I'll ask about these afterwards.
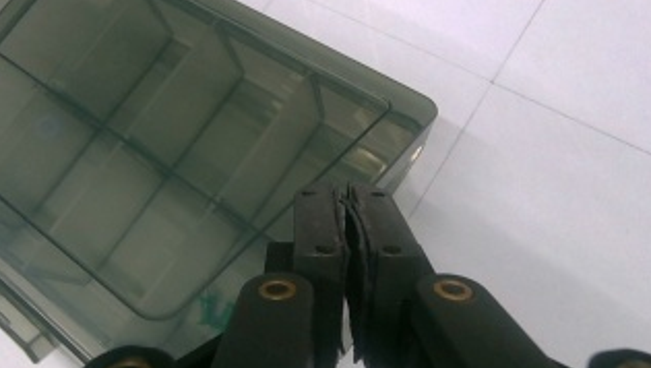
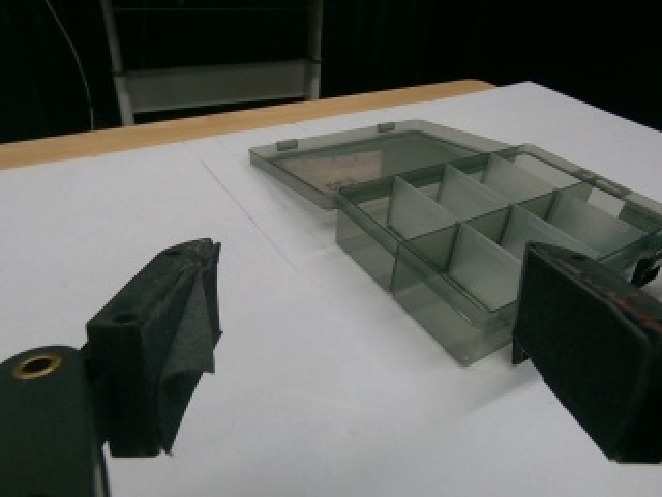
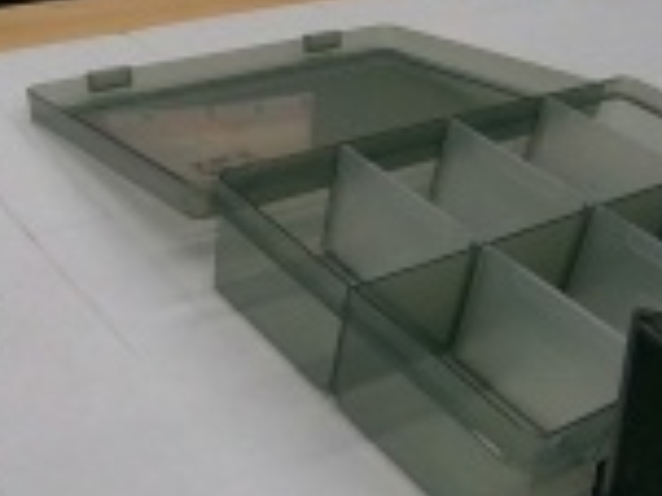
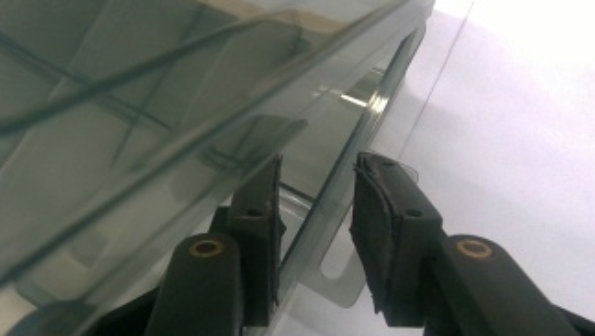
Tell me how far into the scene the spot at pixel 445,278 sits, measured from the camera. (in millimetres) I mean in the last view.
The spot at pixel 445,278 sits 66 millimeters from the camera.

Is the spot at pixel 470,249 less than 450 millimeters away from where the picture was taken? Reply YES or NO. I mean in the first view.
YES.

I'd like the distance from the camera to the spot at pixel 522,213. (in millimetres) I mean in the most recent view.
The z-distance from the camera to the spot at pixel 522,213 is 133 millimeters.

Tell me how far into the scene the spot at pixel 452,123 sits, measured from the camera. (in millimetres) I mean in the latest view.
Measured from the camera, the spot at pixel 452,123 is 145 millimeters away.

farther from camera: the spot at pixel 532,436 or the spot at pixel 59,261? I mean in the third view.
Between the spot at pixel 532,436 and the spot at pixel 59,261, the more distant from the lens is the spot at pixel 59,261.

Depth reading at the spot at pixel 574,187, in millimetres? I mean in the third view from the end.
The spot at pixel 574,187 has a depth from the camera of 324 millimeters.

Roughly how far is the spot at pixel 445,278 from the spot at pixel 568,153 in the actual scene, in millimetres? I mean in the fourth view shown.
From the spot at pixel 445,278 to the spot at pixel 568,153 it is 99 millimeters.

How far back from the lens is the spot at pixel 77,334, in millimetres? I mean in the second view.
The distance between the lens and the spot at pixel 77,334 is 230 millimeters.

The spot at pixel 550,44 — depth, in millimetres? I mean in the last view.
Relative to the camera, the spot at pixel 550,44 sits at a depth of 146 millimeters.

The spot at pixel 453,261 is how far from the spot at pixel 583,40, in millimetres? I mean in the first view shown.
As the crow flies, the spot at pixel 583,40 to the spot at pixel 453,261 is 120 millimeters.

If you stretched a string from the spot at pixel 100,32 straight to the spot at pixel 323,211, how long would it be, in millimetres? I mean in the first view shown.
The segment joining the spot at pixel 100,32 and the spot at pixel 323,211 has a length of 168 millimeters.

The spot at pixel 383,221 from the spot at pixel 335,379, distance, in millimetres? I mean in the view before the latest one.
The real-world distance between the spot at pixel 383,221 and the spot at pixel 335,379 is approximately 62 millimeters.

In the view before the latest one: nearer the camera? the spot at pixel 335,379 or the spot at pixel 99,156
Weighing the spot at pixel 335,379 against the spot at pixel 99,156 for camera distance, the nearer is the spot at pixel 335,379.

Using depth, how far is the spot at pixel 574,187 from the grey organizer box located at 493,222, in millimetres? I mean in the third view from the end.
A straight line from the spot at pixel 574,187 to the grey organizer box located at 493,222 would be 82 millimeters long.

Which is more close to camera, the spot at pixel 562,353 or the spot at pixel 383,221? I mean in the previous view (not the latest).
In the comparison between the spot at pixel 562,353 and the spot at pixel 383,221, the closer to the camera is the spot at pixel 562,353.

